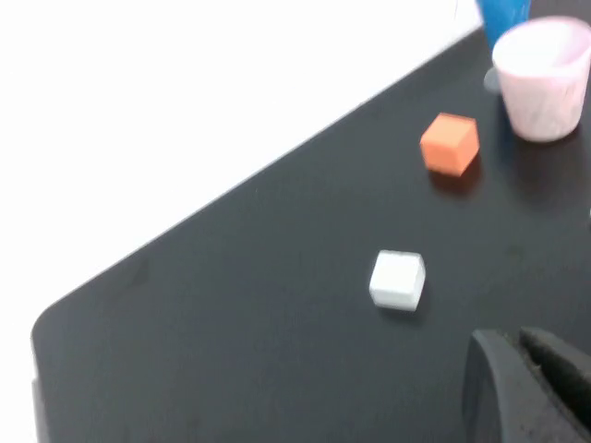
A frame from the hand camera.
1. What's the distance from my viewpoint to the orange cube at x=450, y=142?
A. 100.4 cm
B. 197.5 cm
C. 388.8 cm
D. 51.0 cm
D
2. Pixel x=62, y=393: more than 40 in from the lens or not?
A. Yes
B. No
B
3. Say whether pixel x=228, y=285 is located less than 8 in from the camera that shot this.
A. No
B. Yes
A
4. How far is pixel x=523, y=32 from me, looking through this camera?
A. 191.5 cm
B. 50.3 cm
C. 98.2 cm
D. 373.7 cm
B
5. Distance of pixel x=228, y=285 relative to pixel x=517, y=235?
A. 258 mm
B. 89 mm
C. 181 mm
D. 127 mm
A
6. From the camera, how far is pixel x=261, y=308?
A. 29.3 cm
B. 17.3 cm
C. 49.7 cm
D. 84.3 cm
C
